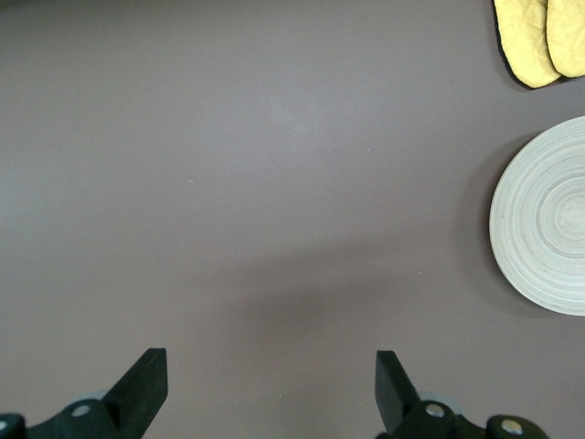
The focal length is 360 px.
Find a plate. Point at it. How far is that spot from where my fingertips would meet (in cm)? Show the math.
Where the fingertips would meet: at (273, 357), depth: about 16.4 cm
Plate: at (537, 214), depth: about 52.9 cm
Forward = object depth - fingertip depth = 52.9 - 16.4 = 36.5 cm
Right of the fingertips: about 37.5 cm
Down from the fingertips: about -7.6 cm
Straight-line distance = sqrt(forward^2 + right^2 + down^2) = sqrt(36.5^2 + 37.5^2 + (-7.6)^2) = 52.9 cm
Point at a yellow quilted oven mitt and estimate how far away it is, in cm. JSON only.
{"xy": [521, 17], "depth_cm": 49.7}
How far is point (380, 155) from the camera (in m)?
0.544
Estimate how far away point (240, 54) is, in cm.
53.0
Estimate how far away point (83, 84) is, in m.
0.543
